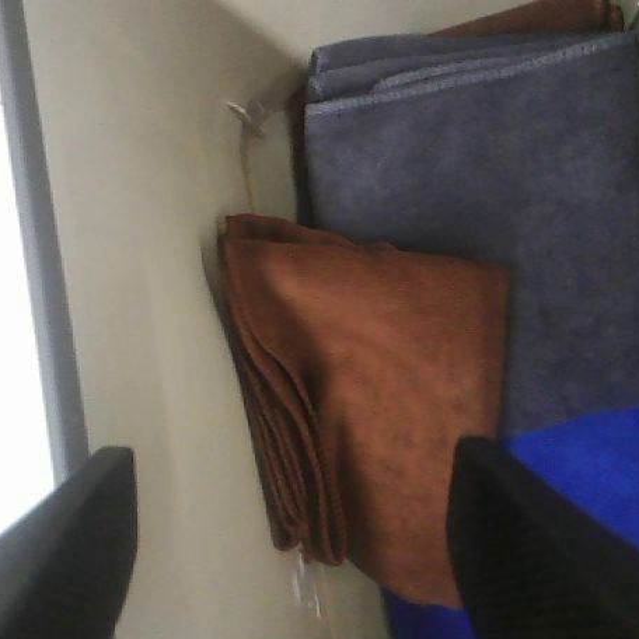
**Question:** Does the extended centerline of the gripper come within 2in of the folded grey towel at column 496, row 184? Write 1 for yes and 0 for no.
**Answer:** 0

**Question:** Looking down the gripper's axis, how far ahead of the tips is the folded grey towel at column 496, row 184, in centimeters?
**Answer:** Around 22.3cm

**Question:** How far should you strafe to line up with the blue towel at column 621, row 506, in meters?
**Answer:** Right 0.154m

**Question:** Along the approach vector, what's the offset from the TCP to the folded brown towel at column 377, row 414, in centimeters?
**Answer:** Around 16.2cm

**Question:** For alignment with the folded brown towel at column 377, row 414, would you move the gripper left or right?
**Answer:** Right

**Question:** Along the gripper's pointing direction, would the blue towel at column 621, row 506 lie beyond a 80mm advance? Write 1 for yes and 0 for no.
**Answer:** 1

